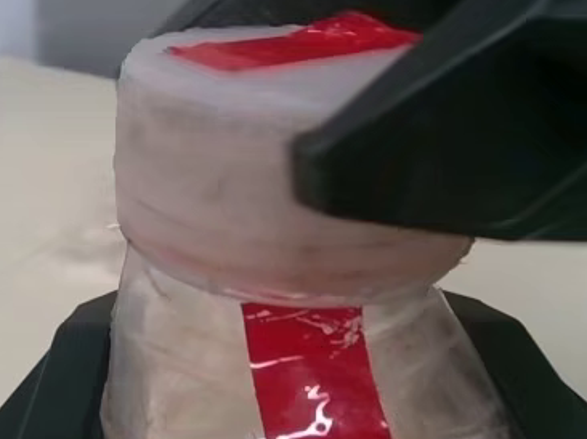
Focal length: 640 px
**Question:** distance camera the bottle at (291, 406)
Round it. Write numbers in words.
**Answer:** six centimetres

**Question:** Which of point (421, 327) and point (55, 42) is the camera farther from?
**Answer:** point (55, 42)

**Question:** Let me know the depth of point (380, 310). Round it. Write numbers in words.
**Answer:** seven centimetres

**Question:** In three-dimensional space, how far apart are point (284, 218) and point (421, 327)? Round it. Write numbers in words.
**Answer:** two centimetres

**Question:** Checking: how far is point (284, 218) from my camera right now? Round it. Write numbers in words.
**Answer:** six centimetres

